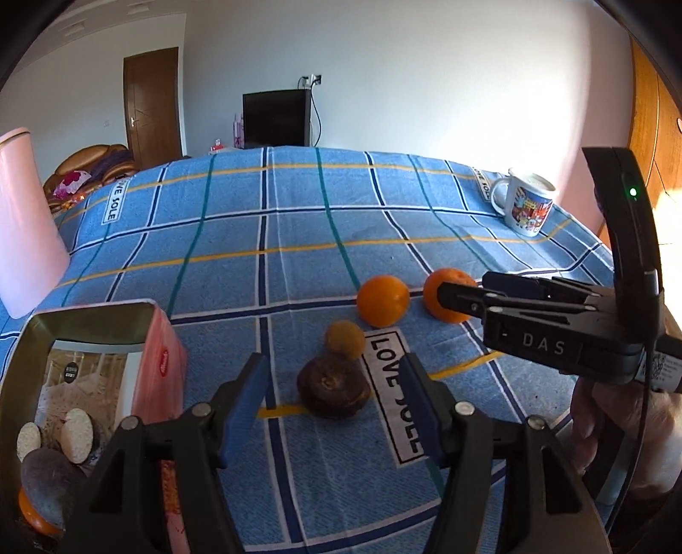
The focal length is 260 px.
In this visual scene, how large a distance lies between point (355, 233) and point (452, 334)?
0.154 meters

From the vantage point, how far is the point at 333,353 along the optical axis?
0.145m

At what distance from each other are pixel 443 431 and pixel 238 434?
0.066 metres

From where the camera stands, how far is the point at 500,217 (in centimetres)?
38.3

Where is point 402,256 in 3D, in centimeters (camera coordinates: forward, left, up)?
(25.6, -6.9, 3.5)

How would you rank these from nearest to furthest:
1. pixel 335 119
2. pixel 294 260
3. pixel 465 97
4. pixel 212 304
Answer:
pixel 212 304
pixel 294 260
pixel 465 97
pixel 335 119

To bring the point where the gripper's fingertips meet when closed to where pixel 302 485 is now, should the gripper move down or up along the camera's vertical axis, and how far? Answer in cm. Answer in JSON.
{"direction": "down", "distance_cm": 6.0}

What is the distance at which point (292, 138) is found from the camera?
4.656 ft

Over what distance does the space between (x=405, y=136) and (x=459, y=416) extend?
1382 millimetres

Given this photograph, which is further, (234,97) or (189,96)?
(189,96)

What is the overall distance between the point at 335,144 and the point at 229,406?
5.480ft

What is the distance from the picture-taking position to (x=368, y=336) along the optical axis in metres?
0.179

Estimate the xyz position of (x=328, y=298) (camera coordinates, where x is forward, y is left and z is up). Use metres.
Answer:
(0.201, 0.004, -0.005)

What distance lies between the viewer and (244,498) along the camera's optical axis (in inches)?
3.63

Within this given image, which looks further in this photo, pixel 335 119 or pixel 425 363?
pixel 335 119

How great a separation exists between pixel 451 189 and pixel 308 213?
24.6 centimetres

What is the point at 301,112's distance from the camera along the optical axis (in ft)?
4.141

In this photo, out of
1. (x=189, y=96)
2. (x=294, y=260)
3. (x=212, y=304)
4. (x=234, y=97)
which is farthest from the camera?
(x=189, y=96)

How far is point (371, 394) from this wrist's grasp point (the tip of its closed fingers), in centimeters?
3.8

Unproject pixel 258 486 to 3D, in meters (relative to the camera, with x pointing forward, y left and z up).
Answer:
(0.098, 0.037, -0.096)

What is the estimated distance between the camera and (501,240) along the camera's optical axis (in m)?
0.316

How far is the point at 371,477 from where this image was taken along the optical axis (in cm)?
10.7

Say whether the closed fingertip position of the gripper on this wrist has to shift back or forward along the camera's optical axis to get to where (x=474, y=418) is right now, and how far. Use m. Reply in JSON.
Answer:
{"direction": "back", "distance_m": 0.063}

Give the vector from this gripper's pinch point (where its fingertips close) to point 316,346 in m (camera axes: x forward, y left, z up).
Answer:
(0.037, 0.011, -0.001)

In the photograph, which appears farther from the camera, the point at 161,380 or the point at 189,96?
the point at 189,96

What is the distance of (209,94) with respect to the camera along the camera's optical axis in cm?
215.1

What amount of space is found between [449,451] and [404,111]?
140.8 centimetres
